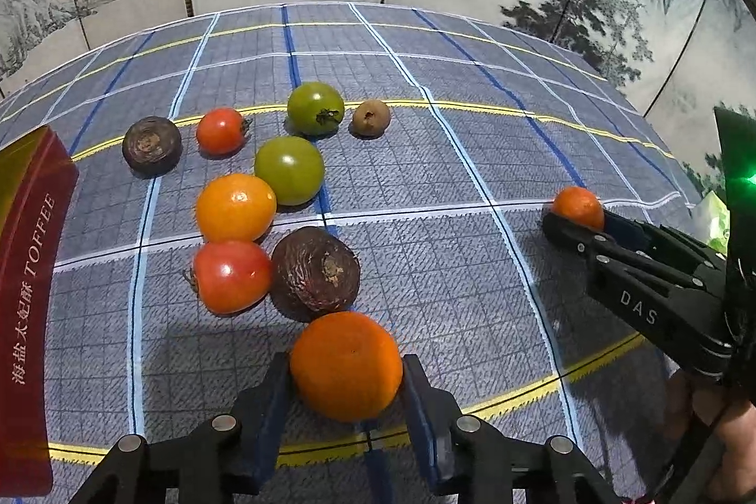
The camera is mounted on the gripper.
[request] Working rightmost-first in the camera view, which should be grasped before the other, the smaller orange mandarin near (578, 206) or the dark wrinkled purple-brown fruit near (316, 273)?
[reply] the smaller orange mandarin
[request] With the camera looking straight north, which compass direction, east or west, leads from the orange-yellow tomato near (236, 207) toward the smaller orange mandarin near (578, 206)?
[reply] east
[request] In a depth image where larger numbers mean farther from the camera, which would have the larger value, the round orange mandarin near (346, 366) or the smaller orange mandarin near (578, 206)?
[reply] the smaller orange mandarin
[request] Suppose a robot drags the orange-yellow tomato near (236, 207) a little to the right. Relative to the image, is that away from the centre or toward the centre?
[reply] toward the centre
